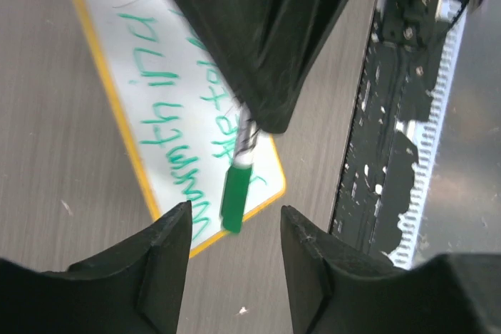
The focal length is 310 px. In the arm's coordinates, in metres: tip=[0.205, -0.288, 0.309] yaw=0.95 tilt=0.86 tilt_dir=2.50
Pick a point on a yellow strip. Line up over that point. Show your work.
Yellow strip: at (88, 21)
Spot straight below the gripper: (234, 207)
Offset right in the picture ≈ -0.117 m
Offset up in the picture ≈ 0.139 m
Picture right, in the arm's axes = (cos(yaw), sin(yaw)) = (cos(0.95), sin(0.95)) = (0.582, 0.813)
Picture up, in the arm's axes = (-sin(yaw), cos(yaw)) = (-0.813, 0.582)
Move = offset right · picture right + offset up · picture up = -0.117 · (0.582, 0.813) + 0.139 · (-0.813, 0.582) = (-0.181, -0.014) m
New position = tip + move = (0.205, -0.288) + (-0.181, -0.014) = (0.024, -0.302) m
Length of the move = √((-0.181)² + (-0.014)²) = 0.182 m
Lined up before the move (within 0.02 m)? 0.182 ≥ 0.02, so no
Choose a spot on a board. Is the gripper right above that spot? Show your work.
Board: at (176, 107)
Spot straight below the gripper: (234, 207)
Offset right in the picture ≈ -0.055 m
Offset up in the picture ≈ 0.081 m
Picture right, in the arm's axes = (cos(yaw), sin(yaw)) = (cos(0.95), sin(0.95)) = (0.582, 0.813)
Picture up, in the arm's axes = (-sin(yaw), cos(yaw)) = (-0.813, 0.582)
Move = offset right · picture right + offset up · picture up = -0.055 · (0.582, 0.813) + 0.081 · (-0.813, 0.582) = (-0.098, 0.002) m
New position = tip + move = (0.205, -0.288) + (-0.098, 0.002) = (0.107, -0.286) m
Length of the move = √((-0.098)² + 0.002²) = 0.098 m
Lined up (within 0.02 m)? 0.098 ≥ 0.02, so no
